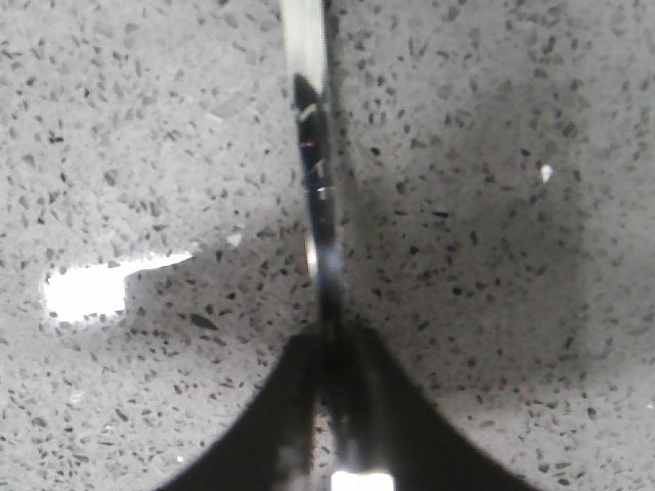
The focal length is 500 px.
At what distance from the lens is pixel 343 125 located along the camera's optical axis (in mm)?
110

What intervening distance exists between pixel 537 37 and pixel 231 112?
0.067 meters

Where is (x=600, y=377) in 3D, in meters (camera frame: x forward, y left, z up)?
(0.127, -0.069, -0.036)

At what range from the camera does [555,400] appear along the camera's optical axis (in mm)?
128

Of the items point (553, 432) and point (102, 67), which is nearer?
point (102, 67)

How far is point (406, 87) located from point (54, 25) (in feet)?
0.245

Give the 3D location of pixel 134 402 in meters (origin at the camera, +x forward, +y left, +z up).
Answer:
(0.126, 0.047, -0.042)

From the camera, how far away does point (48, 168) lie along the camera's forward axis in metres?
0.112

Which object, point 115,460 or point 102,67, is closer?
point 102,67

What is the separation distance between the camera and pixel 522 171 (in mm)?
114

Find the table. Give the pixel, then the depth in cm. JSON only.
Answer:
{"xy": [491, 205], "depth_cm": 11.6}

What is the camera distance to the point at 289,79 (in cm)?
10.8

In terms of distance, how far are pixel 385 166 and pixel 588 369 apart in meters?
0.072

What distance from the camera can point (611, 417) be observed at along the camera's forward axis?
0.424ft

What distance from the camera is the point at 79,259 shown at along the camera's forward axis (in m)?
0.117

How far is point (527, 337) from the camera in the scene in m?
0.124

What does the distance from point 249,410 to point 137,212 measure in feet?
0.183
